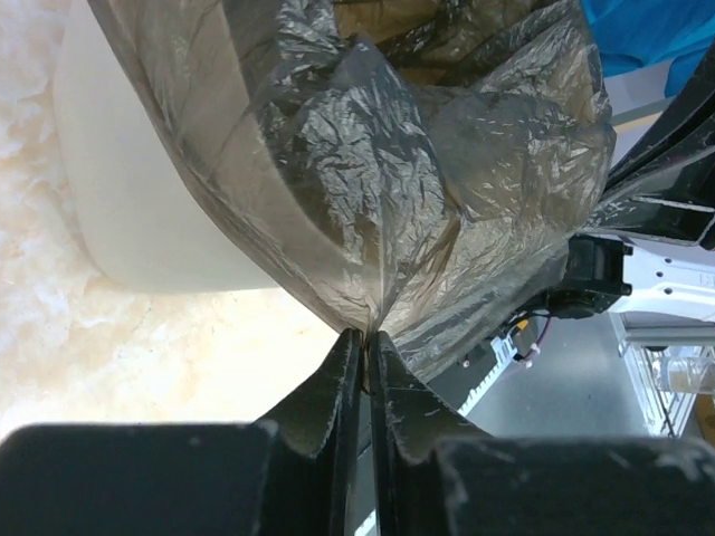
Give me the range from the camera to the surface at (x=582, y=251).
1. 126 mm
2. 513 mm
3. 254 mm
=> 2. 513 mm
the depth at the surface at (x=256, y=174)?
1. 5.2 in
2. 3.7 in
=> 1. 5.2 in
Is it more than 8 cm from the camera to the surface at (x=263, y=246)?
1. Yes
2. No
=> 1. Yes
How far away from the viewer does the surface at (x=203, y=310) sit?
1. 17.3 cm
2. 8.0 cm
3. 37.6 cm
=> 3. 37.6 cm
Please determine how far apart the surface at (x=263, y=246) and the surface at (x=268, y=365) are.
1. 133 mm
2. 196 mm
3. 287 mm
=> 3. 287 mm
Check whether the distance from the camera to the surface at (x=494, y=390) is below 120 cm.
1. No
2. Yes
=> 2. Yes
